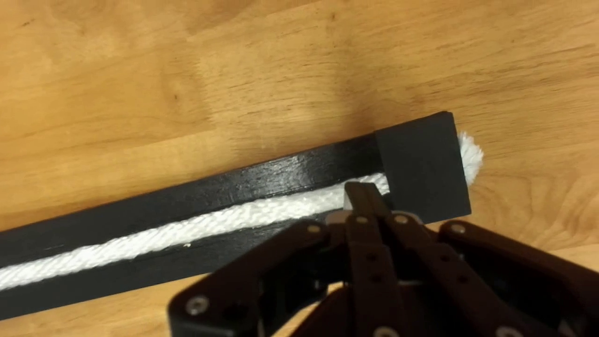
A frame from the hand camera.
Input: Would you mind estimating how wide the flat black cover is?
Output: 4.9 centimeters.
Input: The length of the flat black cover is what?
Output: 6.9 centimeters.
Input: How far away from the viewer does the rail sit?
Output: 23.5 centimeters.
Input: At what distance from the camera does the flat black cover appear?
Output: 22.5 centimeters.
